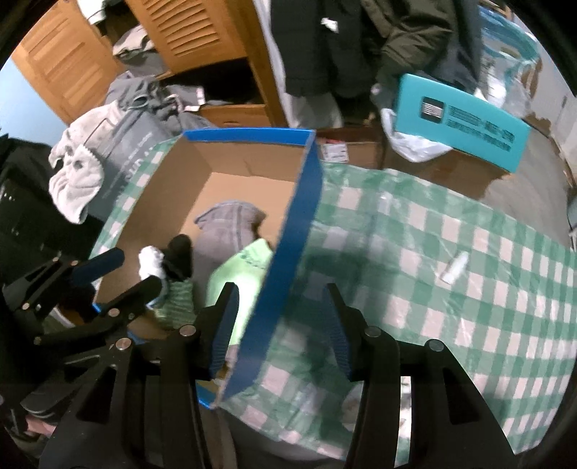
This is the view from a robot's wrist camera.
- lens-to-pixel (111, 217) distance: 447 mm
- lens-to-pixel (315, 83) distance: 444 mm
- lens-to-pixel (189, 138) distance: 327 mm
- lens-to-pixel (290, 67) distance: 432 mm
- lens-to-pixel (331, 303) distance: 103 mm
- lens-to-pixel (305, 258) distance: 298 mm
- pixel (174, 152) depth (from camera): 313 mm
- pixel (331, 303) / pixel (189, 138) distance: 344 mm
